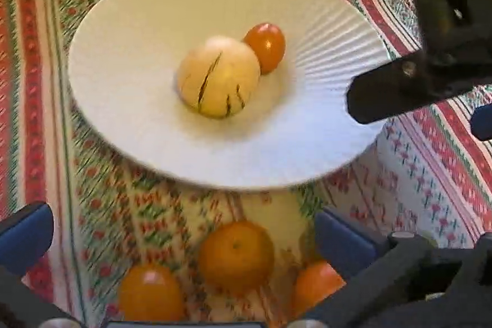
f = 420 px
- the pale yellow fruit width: 49 millimetres
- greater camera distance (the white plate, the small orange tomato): The small orange tomato
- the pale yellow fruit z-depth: 252 millimetres
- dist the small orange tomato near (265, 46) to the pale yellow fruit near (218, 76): 54 millimetres
